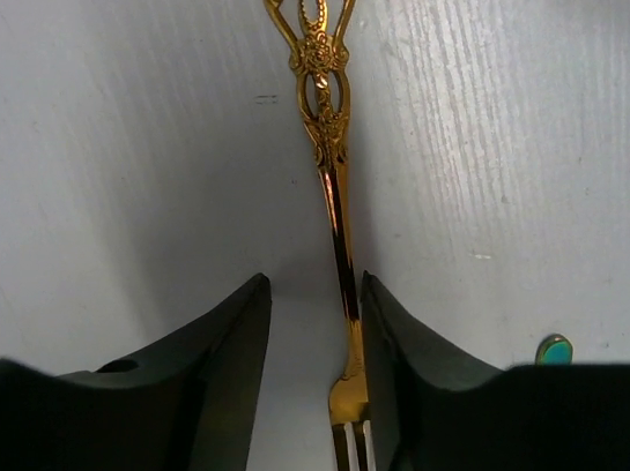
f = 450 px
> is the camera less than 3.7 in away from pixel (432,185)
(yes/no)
no
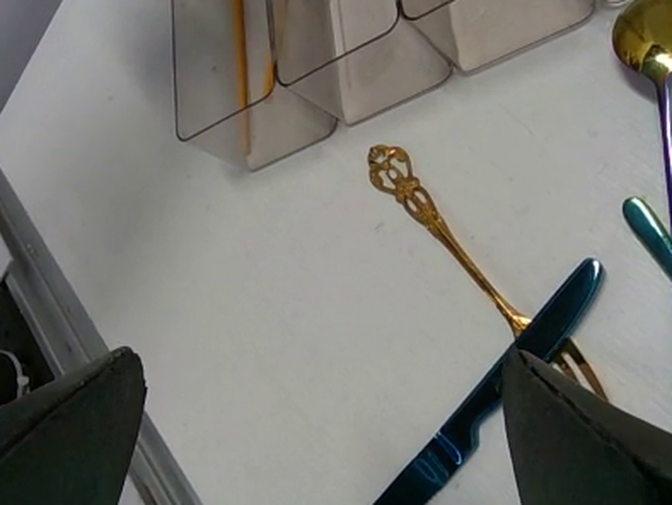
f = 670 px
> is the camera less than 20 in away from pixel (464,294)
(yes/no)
yes
